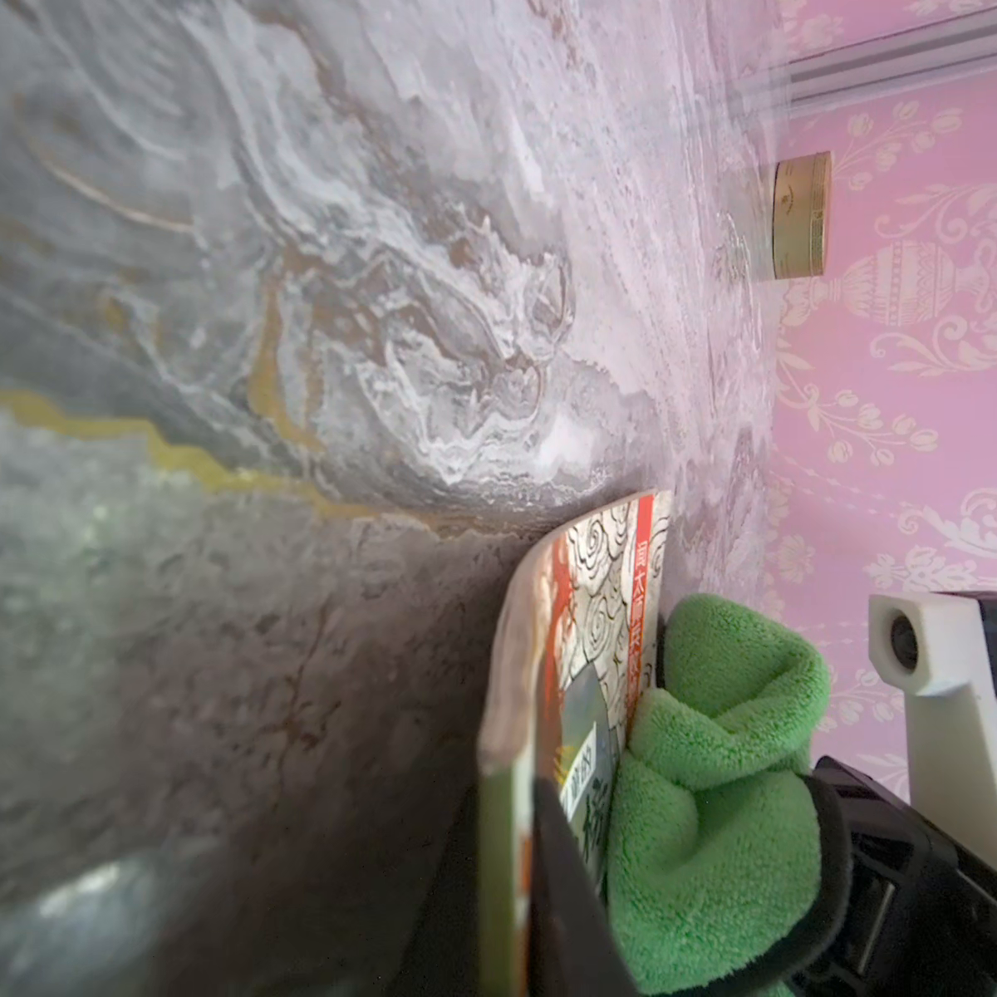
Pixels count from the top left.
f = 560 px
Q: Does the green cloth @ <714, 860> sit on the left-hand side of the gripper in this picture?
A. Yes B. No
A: B
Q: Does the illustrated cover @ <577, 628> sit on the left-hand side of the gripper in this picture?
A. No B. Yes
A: A
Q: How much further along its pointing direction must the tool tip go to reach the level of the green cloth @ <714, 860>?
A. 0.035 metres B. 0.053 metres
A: A
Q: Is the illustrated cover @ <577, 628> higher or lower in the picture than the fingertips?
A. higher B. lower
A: A
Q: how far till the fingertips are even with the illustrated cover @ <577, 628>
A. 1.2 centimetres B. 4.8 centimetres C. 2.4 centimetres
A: B
